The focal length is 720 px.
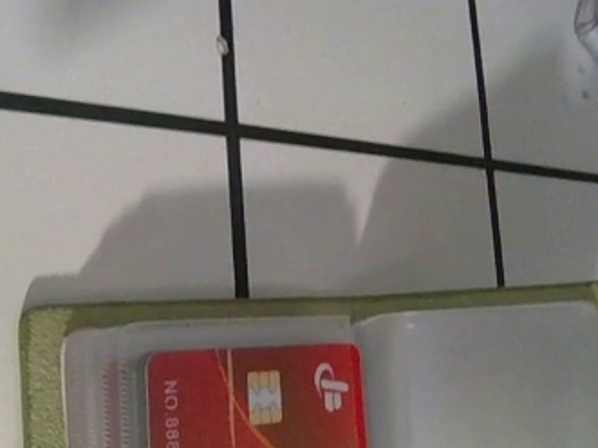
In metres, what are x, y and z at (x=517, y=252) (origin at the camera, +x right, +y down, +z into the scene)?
(0.070, 0.009, 0.240)

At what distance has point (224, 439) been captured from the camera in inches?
5.60

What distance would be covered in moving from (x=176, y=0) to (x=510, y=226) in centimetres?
13.1

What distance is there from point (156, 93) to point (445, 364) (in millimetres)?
96

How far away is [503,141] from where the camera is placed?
244 mm

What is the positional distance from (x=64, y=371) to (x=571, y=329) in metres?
0.14

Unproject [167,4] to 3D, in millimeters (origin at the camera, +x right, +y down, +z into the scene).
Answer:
(-31, -51, 166)

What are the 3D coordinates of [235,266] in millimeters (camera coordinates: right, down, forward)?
(-15, 10, 167)

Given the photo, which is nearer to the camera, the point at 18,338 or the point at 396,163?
the point at 18,338

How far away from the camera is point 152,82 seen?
0.16 meters

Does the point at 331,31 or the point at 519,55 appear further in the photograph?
the point at 519,55

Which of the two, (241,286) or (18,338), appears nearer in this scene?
(18,338)

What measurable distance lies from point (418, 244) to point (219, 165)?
0.227ft

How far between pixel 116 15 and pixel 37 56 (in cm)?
2.3

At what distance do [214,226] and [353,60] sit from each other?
0.07 metres

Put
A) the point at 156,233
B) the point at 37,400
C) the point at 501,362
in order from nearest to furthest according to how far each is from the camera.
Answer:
the point at 37,400
the point at 156,233
the point at 501,362

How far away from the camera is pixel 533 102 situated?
0.26 metres

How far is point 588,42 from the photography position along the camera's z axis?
0.941 feet

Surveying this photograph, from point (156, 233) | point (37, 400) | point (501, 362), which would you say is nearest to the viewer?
point (37, 400)

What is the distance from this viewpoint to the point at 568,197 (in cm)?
26.4

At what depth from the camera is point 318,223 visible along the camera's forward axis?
7.32 inches

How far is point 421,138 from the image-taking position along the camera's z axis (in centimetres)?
21.8

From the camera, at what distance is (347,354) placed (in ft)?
0.54
